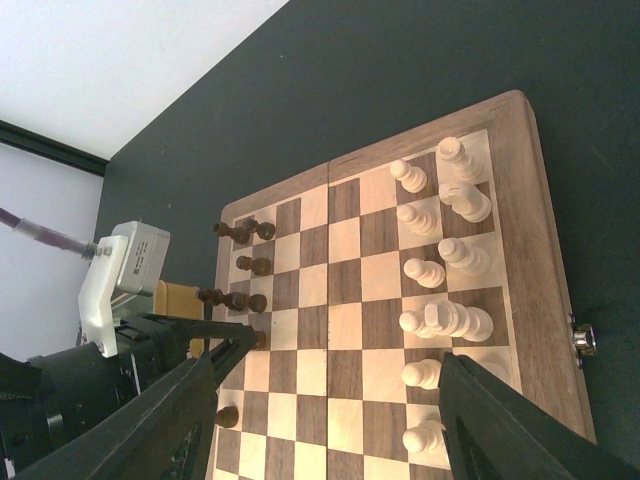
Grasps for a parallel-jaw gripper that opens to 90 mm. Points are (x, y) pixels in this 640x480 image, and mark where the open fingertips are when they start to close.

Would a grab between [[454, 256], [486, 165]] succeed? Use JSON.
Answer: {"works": false, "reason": "blocked"}

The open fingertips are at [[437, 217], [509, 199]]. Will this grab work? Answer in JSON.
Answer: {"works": true}

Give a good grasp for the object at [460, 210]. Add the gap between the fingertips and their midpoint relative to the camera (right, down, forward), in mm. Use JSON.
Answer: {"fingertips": [[438, 211], [506, 203]], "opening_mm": 38, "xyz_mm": [86, -19, 217]}

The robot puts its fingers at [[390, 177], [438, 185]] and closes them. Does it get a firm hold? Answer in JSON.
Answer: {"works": true}

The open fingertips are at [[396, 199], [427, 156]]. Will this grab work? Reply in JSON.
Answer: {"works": true}

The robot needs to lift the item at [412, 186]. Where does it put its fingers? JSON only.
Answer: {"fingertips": [[406, 198], [423, 159]]}

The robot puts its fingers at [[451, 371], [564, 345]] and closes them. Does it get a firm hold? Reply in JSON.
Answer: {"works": false, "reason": "slips"}

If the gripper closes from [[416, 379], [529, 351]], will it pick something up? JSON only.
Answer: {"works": false, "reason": "slips"}

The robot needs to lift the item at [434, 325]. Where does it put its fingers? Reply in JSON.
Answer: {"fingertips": [[460, 286], [463, 359]]}

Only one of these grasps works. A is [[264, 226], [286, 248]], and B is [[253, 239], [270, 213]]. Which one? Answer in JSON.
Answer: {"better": "B", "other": "finger_hits_object"}

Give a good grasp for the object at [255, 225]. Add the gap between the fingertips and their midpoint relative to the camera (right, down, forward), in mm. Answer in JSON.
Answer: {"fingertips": [[262, 211], [263, 249]], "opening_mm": 36, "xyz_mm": [-46, -10, 340]}

